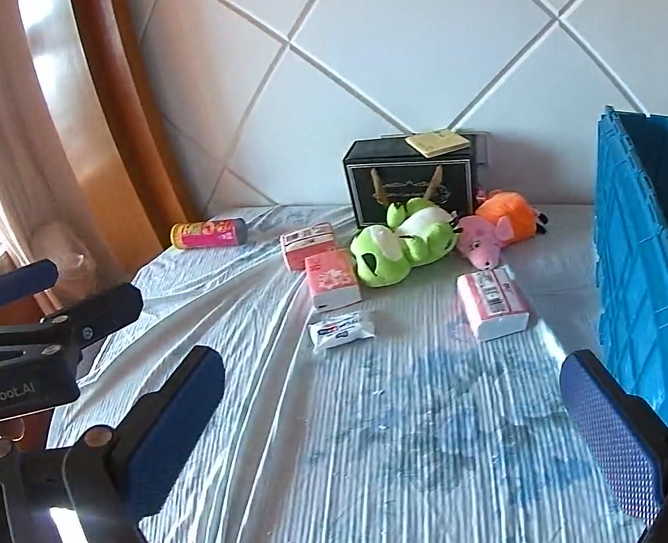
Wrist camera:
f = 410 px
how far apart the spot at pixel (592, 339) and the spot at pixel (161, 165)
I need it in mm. Approximately 1124 mm
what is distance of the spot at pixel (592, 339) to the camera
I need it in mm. Approximately 559 mm
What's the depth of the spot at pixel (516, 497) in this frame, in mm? Approximately 425 mm
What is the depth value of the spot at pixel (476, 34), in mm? Approximately 686 mm
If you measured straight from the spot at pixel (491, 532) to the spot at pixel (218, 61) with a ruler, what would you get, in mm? Approximately 1112 mm
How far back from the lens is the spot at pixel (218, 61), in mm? Approximately 913 mm
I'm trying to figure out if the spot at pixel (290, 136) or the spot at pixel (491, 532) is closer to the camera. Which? The spot at pixel (491, 532)
